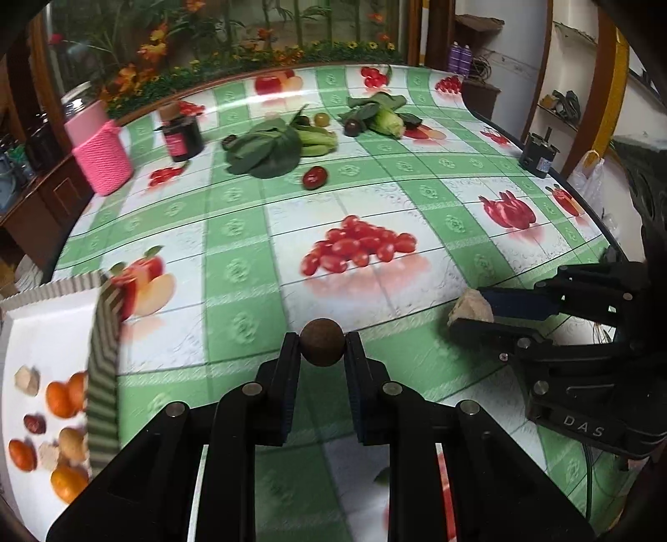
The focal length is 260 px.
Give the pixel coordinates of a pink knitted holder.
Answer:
[106, 161]

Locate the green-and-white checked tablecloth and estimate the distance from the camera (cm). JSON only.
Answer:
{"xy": [417, 200], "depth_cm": 23.2}

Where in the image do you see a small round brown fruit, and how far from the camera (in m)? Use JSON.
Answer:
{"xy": [323, 343], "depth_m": 0.110}

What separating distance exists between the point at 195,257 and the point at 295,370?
148 mm

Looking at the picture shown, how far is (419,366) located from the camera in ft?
0.464

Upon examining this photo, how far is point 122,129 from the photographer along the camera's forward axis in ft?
1.115

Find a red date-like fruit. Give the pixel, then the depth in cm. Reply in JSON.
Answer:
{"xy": [315, 177], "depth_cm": 23.3}

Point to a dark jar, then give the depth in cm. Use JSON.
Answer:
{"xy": [181, 138], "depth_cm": 28.3}

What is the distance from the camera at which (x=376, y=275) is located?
0.599ft

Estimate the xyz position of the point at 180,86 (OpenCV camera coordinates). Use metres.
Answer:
(-0.617, -0.819, 0.775)

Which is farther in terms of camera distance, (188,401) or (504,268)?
(504,268)

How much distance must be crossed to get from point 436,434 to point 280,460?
91 mm

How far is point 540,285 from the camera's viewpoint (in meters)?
0.111

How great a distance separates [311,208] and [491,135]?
435 mm

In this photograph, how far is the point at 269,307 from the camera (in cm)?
17.0

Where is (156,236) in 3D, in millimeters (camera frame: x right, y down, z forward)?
(-163, -37, 216)

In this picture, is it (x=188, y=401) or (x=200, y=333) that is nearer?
(x=188, y=401)

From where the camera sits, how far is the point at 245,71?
843mm

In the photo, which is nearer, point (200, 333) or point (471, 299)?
point (471, 299)

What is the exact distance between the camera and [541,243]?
201 mm

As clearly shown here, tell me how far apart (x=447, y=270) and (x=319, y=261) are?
0.100 meters

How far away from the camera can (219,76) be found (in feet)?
2.709
